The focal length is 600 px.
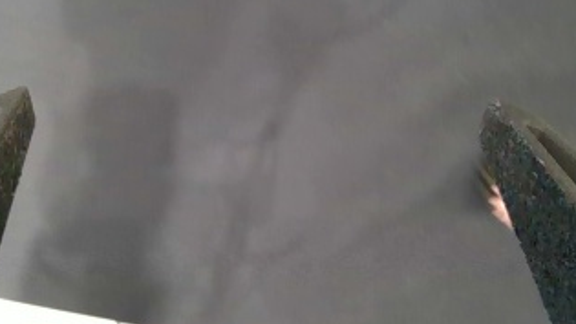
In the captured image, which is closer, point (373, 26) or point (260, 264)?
point (373, 26)

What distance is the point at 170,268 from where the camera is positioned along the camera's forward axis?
1.186ft

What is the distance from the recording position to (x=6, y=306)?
363mm

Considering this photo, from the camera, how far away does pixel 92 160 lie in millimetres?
316

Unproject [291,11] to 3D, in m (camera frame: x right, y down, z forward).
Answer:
(0.001, -0.073, 0.289)

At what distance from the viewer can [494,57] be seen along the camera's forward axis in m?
0.316

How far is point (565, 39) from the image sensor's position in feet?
1.037

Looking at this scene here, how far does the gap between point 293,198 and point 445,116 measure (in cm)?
9.4

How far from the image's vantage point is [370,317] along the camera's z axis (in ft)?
1.313

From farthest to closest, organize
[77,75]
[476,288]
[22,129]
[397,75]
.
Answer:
[476,288] > [397,75] > [77,75] > [22,129]

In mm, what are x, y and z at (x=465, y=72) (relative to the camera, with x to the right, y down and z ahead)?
(90, -47, 318)

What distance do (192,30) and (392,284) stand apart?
0.206 meters

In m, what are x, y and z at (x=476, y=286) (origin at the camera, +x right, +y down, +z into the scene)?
(0.116, 0.078, 0.396)

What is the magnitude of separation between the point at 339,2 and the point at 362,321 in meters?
0.214

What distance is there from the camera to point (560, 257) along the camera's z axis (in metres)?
0.106

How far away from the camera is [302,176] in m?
0.339

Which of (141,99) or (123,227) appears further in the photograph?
(123,227)

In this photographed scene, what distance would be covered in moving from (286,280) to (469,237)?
11.3cm

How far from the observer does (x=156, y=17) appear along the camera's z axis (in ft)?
0.920

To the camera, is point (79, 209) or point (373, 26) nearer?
point (373, 26)

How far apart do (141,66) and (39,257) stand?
14.1cm

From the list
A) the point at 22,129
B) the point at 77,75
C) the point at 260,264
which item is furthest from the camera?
the point at 260,264

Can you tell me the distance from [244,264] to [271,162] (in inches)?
2.92
